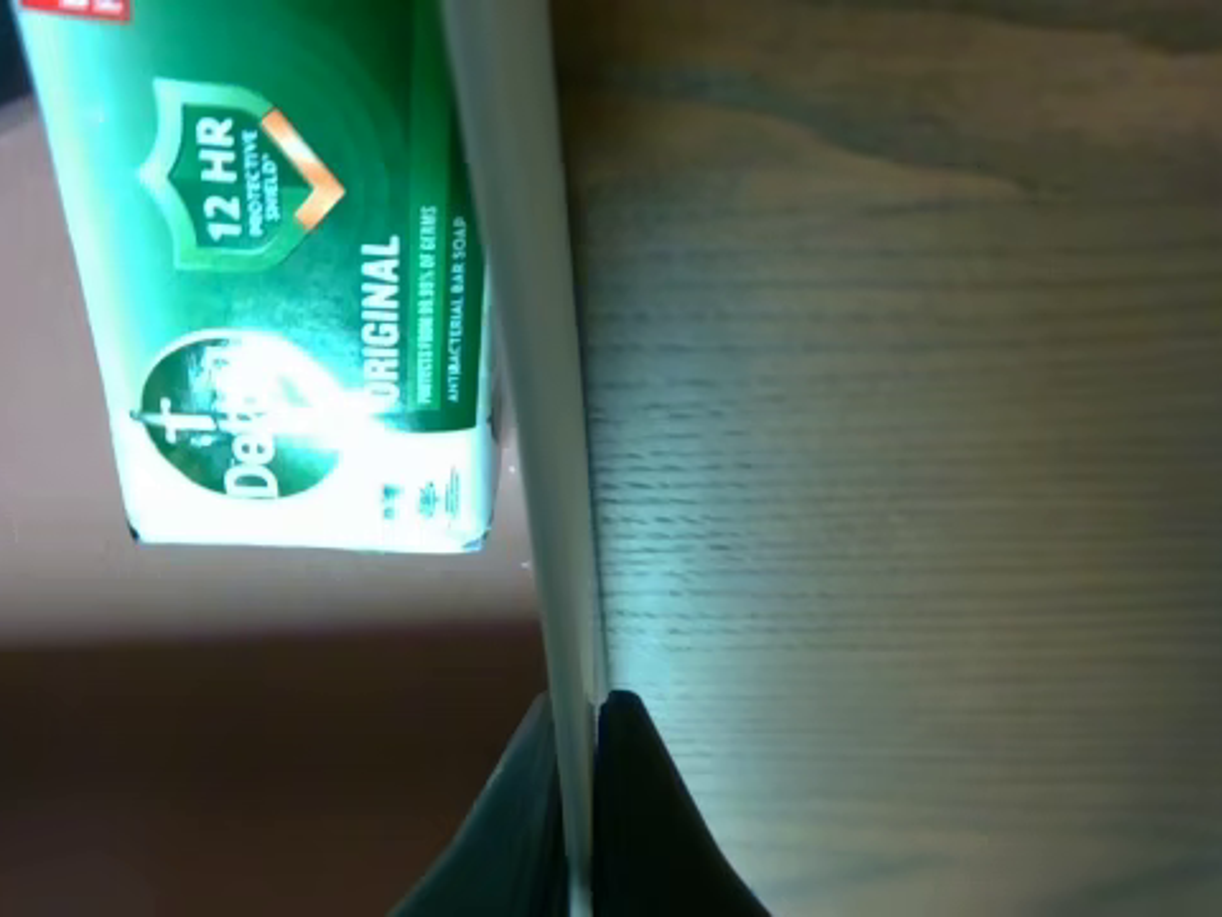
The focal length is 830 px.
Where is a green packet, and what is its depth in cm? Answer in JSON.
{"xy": [258, 151], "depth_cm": 10.9}
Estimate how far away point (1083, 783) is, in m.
0.206
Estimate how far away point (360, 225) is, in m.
0.115
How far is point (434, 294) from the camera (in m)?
0.122
